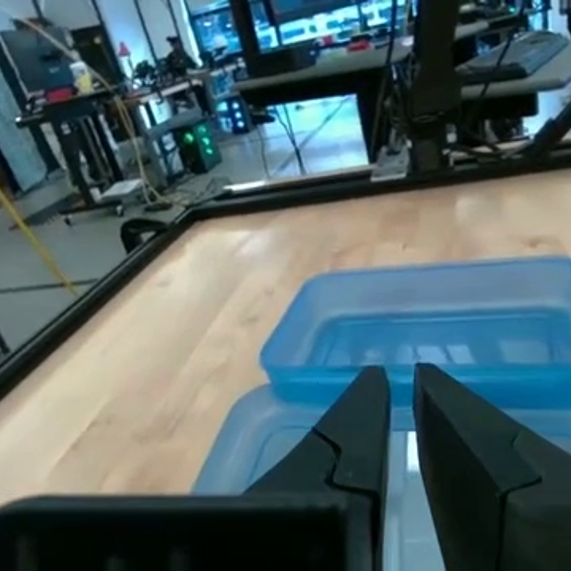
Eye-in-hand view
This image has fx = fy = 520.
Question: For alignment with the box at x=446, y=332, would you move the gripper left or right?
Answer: Right

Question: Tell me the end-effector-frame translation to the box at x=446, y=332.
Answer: Right by 0.066 metres, down by 0.111 metres, forward by 0.269 metres

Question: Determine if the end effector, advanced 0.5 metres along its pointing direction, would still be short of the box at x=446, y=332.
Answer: No

